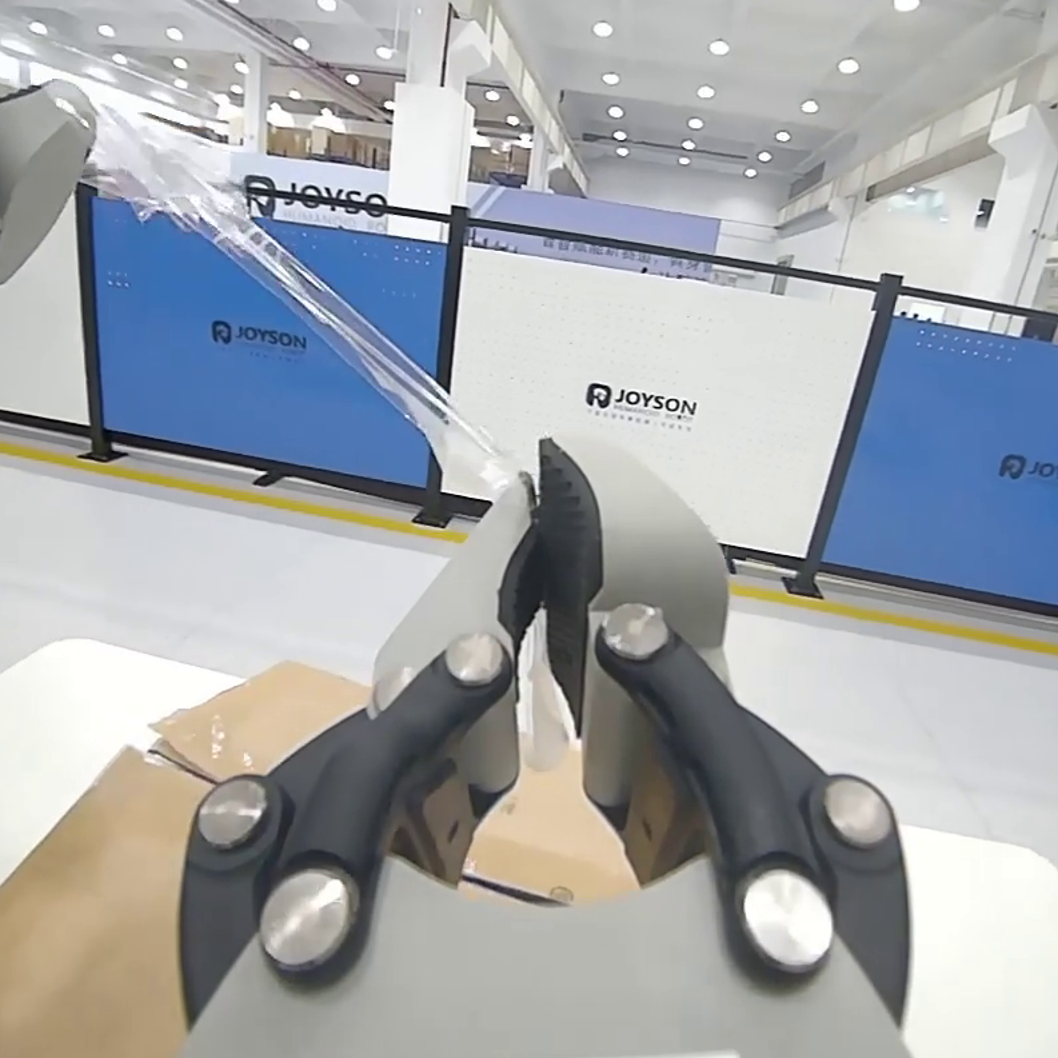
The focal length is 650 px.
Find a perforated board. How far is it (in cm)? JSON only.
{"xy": [546, 336], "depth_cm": 236.8}
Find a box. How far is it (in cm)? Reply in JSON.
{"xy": [47, 1022], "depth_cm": 20.9}
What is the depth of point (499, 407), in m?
2.46
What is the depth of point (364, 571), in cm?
205.1
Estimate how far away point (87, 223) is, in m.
2.44
